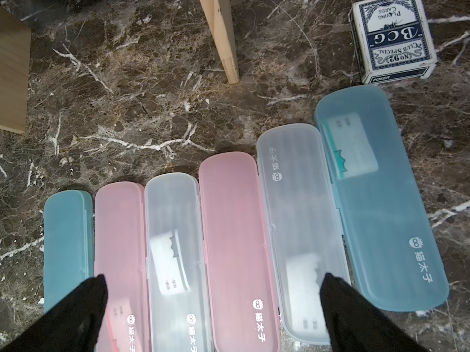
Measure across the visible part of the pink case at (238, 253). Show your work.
Real size ≈ 7.7 cm
Endpoints: (205, 257), (269, 250)
Size in pixels = √((269 - 205)² + (257 - 250)²) = 64 px
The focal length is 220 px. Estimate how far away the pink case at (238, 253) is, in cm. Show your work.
Distance from the camera = focal length · real size / size in pixels = 220 · 7.7 / 64 = 26.5 cm
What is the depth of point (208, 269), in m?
0.27
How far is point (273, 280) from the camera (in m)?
0.25
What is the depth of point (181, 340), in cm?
26.1
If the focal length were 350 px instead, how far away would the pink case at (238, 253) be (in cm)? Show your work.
Distance from the camera = focal length · real size / size in pixels = 350 · 7.7 / 64 = 42.1 cm
